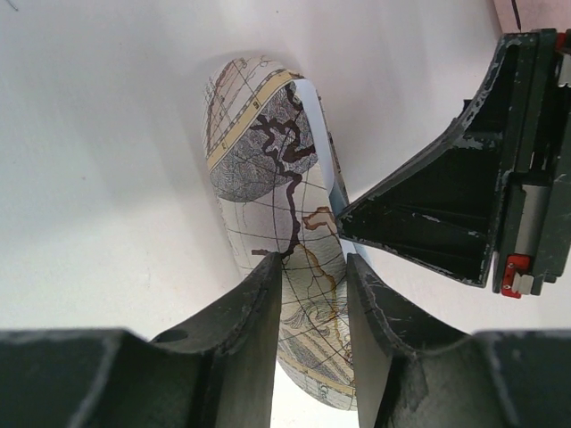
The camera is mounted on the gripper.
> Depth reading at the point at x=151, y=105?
approx. 7.6 in
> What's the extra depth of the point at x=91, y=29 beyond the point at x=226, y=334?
approx. 4.3 in
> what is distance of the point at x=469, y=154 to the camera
approx. 5.6 in
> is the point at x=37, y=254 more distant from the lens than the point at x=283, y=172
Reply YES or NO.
YES
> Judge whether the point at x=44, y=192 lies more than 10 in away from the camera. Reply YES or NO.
NO
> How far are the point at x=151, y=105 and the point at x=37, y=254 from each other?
approx. 3.4 in
